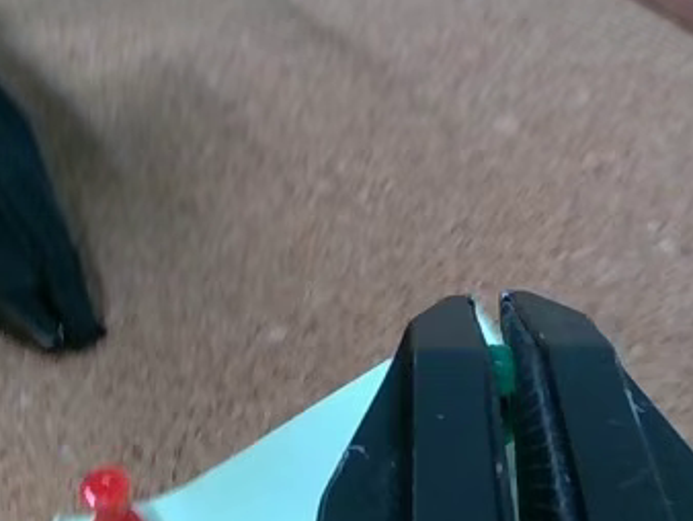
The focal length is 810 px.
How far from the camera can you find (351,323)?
0.505 feet

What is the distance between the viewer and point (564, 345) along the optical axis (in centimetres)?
8.0

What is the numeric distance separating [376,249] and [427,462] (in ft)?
0.341

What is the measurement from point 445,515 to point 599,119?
0.530 feet

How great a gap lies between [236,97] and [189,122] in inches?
0.59

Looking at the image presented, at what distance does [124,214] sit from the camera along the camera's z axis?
0.584 feet

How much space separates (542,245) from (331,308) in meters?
0.048

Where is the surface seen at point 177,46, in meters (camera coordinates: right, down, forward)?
(-0.047, -0.060, 0.230)

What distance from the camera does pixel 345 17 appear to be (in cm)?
24.2

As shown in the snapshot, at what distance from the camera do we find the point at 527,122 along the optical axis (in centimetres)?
20.1

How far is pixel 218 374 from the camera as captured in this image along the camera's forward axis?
0.146 metres

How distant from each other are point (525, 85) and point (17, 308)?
138 millimetres

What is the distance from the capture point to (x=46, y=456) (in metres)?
0.135

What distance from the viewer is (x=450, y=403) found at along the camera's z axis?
0.073 m

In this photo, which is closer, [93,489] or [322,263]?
[93,489]

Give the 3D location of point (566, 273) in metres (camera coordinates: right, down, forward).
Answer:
(0.045, 0.003, 0.163)

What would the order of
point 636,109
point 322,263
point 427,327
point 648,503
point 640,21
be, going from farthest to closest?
point 640,21
point 636,109
point 322,263
point 427,327
point 648,503

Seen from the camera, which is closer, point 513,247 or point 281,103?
point 513,247

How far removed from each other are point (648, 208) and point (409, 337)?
4.47 inches

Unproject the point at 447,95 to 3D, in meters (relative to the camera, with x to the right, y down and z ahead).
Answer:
(0.027, -0.043, 0.210)

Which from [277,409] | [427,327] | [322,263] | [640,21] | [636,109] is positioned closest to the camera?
[427,327]

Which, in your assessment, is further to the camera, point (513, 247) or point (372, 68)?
point (372, 68)

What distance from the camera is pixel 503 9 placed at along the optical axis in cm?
24.5
